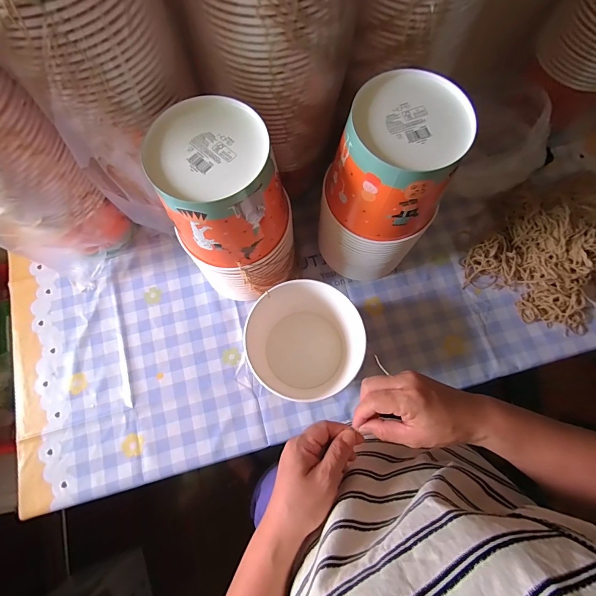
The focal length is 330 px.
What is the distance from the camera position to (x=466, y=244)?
2.034 feet

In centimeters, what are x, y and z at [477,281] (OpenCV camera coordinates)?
(33.3, -3.0, 61.2)

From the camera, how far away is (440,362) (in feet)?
1.868

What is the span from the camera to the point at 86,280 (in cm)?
61.4

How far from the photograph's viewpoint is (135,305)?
23.88 inches

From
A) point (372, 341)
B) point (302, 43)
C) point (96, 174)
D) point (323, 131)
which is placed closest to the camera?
point (302, 43)

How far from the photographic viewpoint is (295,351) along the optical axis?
1.872 feet

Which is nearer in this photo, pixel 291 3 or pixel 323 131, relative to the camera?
pixel 291 3

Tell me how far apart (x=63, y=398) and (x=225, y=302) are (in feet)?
1.040

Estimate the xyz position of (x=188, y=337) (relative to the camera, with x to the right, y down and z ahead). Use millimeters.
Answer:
(-195, 71, 587)

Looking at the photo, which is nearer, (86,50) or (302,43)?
(86,50)

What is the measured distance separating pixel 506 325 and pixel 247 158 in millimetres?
533

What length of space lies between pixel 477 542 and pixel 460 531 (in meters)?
0.012

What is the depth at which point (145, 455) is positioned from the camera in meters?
0.534

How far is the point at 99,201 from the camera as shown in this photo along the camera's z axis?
0.507 m

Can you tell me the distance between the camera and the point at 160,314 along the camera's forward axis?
60.2 centimetres

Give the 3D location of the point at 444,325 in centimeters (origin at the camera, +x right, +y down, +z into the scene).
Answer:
(26.1, 4.9, 58.6)

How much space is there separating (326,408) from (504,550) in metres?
0.355

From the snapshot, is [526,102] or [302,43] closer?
[302,43]

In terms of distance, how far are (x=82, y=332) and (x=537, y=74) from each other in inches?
36.71

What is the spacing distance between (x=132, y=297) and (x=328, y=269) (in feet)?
1.210

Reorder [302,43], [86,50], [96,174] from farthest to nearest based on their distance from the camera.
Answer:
[96,174], [302,43], [86,50]

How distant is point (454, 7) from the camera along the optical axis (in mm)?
338
